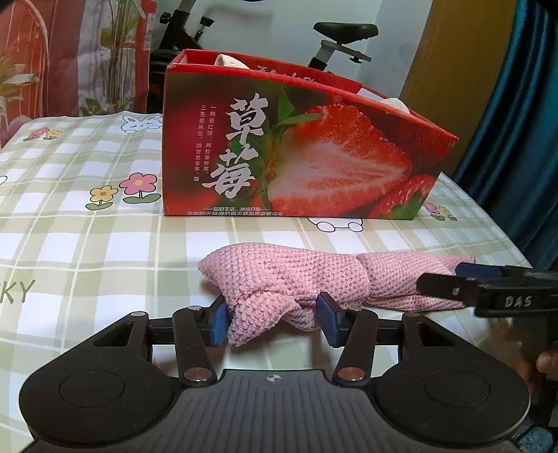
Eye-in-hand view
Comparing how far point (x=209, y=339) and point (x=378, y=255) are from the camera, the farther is point (x=378, y=255).
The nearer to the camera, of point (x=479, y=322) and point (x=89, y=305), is point (x=89, y=305).
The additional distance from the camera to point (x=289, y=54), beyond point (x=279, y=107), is 86 cm.
